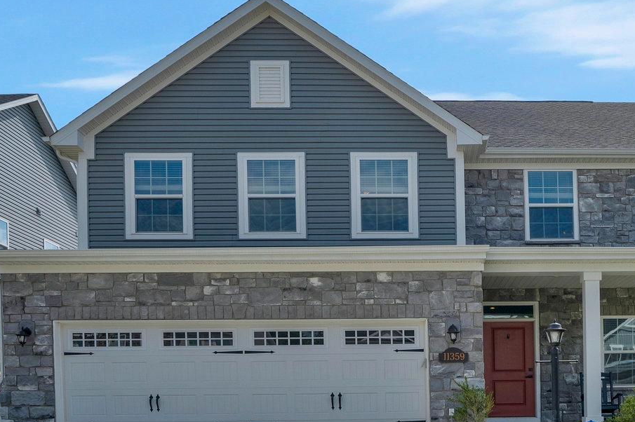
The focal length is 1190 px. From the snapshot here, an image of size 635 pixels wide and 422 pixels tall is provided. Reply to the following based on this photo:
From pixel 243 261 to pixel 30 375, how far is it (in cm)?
345

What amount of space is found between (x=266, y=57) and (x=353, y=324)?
4.96 meters

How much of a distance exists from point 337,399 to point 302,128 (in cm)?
463

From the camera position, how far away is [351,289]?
17442 mm

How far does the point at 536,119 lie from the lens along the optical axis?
75.1 feet

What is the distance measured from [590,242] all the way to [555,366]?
644cm

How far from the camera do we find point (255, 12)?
64.5 ft

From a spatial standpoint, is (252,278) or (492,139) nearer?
(252,278)

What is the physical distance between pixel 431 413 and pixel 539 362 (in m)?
2.26

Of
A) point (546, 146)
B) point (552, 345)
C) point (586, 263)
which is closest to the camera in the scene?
point (552, 345)

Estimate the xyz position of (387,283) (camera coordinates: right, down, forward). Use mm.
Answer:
(1032, 1065, 17444)

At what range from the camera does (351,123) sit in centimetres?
1952

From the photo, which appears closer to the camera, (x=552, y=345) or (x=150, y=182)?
(x=552, y=345)

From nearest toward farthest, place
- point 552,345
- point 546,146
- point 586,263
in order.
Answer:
1. point 552,345
2. point 586,263
3. point 546,146

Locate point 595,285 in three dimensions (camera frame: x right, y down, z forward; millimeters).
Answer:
(4311, 1166, 18154)

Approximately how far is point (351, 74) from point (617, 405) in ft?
23.8

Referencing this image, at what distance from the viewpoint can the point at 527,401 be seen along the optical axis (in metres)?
21.6

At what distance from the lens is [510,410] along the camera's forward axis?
851 inches

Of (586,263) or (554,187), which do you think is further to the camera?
(554,187)

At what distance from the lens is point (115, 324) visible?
17600 millimetres

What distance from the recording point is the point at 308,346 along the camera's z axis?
1759cm

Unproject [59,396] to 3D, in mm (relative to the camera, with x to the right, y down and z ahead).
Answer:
(-3661, 2660, 17604)

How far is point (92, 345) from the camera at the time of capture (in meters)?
17.7
